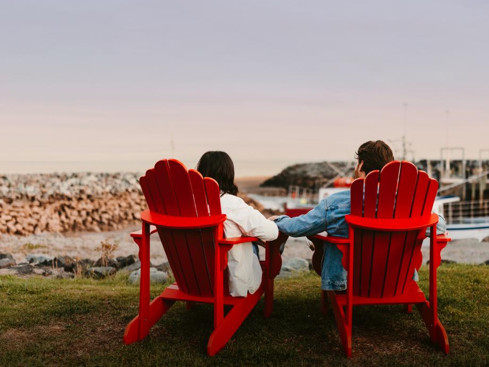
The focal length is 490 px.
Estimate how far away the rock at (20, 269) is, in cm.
744.9
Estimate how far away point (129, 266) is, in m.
8.070
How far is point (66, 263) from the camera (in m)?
8.406
